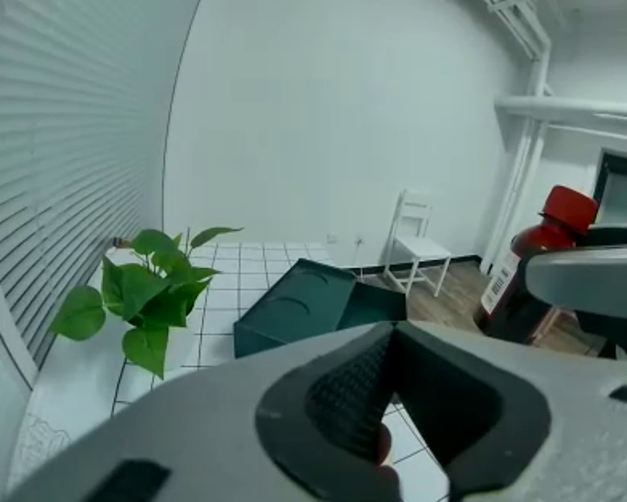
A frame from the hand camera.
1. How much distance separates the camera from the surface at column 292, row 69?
The range from the camera to the surface at column 292, row 69 is 125.5cm.
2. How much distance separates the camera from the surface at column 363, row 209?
The range from the camera to the surface at column 363, row 209 is 187.9cm.
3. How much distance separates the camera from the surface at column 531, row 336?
The range from the camera to the surface at column 531, row 336 is 10.0cm.
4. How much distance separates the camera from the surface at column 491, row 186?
The range from the camera to the surface at column 491, row 186 is 221.4cm.
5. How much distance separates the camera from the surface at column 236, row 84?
The range from the camera to the surface at column 236, row 84 is 118.2cm.
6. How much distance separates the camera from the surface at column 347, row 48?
The range from the camera to the surface at column 347, row 48 is 127.3cm.
